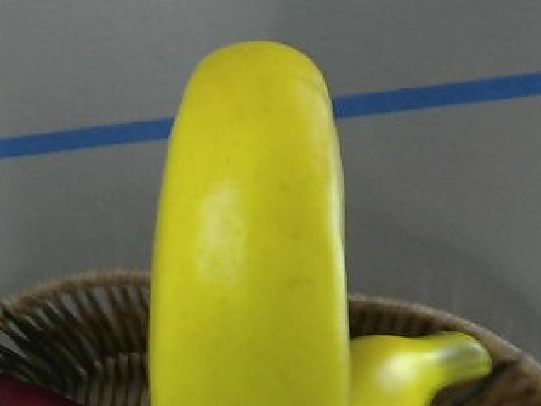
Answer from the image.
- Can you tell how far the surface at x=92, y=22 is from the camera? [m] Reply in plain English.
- Maybe 0.368m.
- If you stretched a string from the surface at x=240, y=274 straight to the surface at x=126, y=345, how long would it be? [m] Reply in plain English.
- Best guess: 0.235m.
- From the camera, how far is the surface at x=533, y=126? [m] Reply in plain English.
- It's 0.362m away.
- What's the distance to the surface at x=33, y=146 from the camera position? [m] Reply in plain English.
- The surface at x=33, y=146 sits about 0.363m away.
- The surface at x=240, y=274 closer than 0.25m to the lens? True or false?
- true
